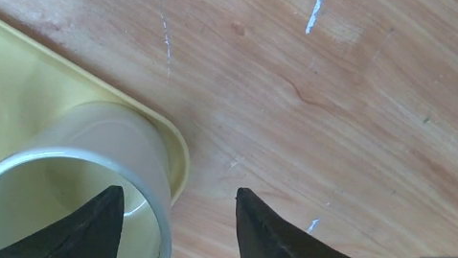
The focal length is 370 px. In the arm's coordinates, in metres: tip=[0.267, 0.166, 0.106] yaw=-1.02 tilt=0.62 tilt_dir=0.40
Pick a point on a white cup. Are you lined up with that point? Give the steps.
White cup: pixel (103, 145)
Spot straight below the gripper: (169, 145)
Gap right in the image ≈ -0.028 m
Gap up in the image ≈ 0.021 m
Image right, in the arm's axes = (cos(yaw), sin(yaw)) = (cos(-1.02), sin(-1.02)) = (0.523, -0.852)
Image up, in the arm's axes = (-sin(yaw), cos(yaw)) = (0.852, 0.523)
Move = gap right * image right + gap up * image up = -0.028 * (0.523, -0.852) + 0.021 * (0.852, 0.523) = (0.003, 0.035) m
New position = tip + move = (0.267, 0.166) + (0.003, 0.035) = (0.270, 0.201) m
Length of the move = sqrt(0.003^2 + 0.035^2) = 0.035 m
Lined up (within 0.02 m)? 0.035 >= 0.02, so no
